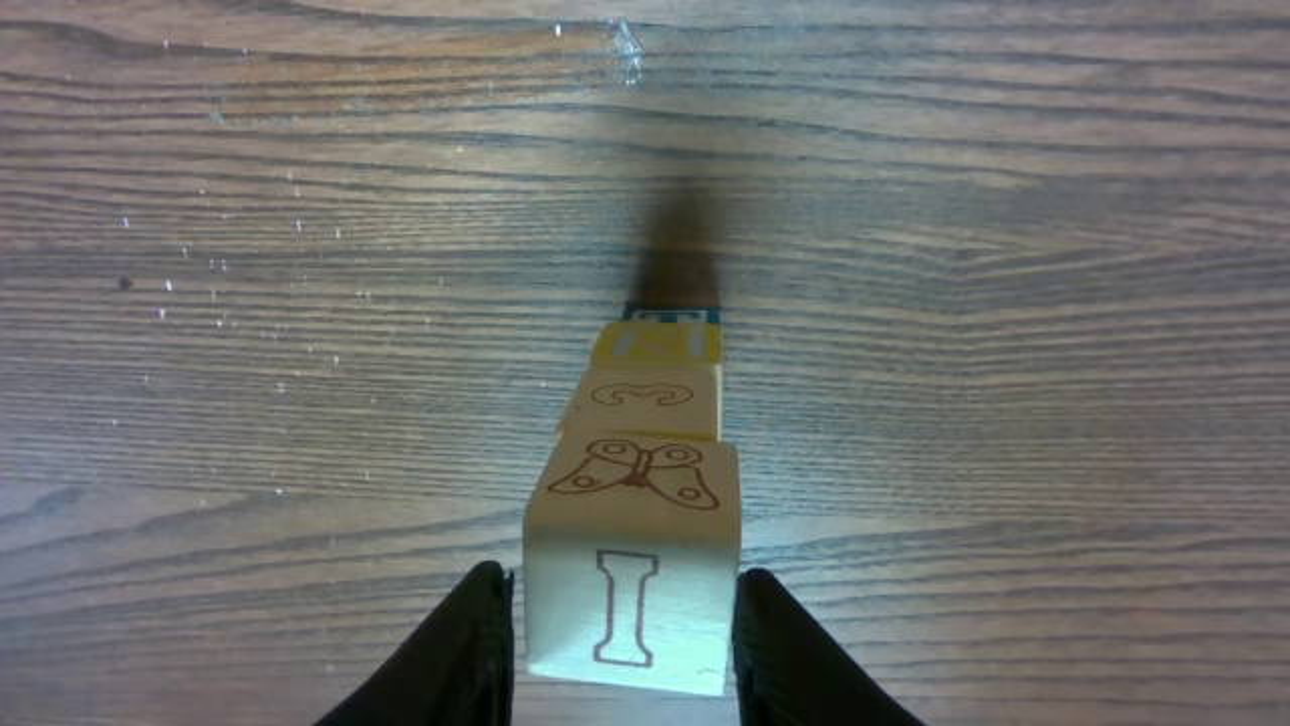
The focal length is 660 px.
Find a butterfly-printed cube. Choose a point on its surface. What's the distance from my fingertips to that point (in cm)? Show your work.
Where the fingertips would meet: pixel (637, 600), depth ≈ 9.5 cm
Butterfly-printed cube: pixel (633, 505), depth ≈ 9.4 cm
Ahead = object depth − fingertip depth = 9.4 − 9.5 = -0.1 cm
Right of the fingertips ≈ -0.1 cm
Down from the fingertips ≈ -1.4 cm
Straight-line distance = √(ahead² + right² + down²) = √((-0.1)² + (-0.1)² + (-1.4)²) = 1.4 cm
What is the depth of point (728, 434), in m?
0.214
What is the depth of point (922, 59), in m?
0.173
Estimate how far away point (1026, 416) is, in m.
0.202
